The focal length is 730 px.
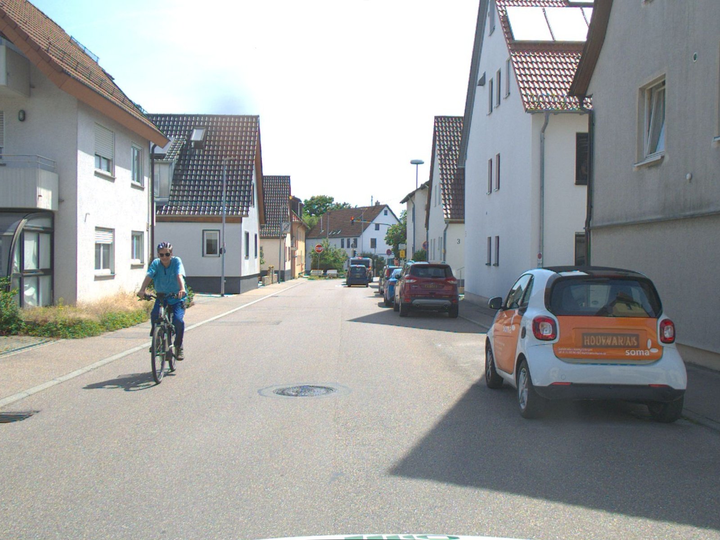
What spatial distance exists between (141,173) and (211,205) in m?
13.8

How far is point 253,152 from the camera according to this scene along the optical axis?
1592 inches

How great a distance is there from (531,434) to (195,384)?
460cm

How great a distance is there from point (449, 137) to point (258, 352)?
2959 cm

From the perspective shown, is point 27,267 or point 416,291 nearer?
point 27,267

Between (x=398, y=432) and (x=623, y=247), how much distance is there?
8.46 meters

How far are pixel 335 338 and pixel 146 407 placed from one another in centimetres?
763

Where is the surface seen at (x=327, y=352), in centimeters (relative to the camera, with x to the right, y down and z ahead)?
(-56, 138, 1277)

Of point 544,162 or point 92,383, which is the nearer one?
point 92,383

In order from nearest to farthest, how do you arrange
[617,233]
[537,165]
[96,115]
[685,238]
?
[685,238], [617,233], [96,115], [537,165]

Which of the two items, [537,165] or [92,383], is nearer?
[92,383]

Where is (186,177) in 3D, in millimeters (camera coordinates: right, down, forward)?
(-9339, -4753, 39237)

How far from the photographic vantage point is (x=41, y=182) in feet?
56.5

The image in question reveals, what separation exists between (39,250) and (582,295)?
14.4 meters

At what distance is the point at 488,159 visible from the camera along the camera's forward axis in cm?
2736

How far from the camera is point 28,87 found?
1809 cm

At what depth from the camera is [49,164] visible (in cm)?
1835

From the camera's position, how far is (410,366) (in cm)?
1098

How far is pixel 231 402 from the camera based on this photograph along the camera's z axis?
26.9 feet

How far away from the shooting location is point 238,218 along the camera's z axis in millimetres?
37853

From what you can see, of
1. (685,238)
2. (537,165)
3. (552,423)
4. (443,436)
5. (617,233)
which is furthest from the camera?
(537,165)

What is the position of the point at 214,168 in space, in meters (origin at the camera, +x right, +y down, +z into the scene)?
(-7.91, -5.30, 39.68)

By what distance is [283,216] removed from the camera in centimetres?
6749
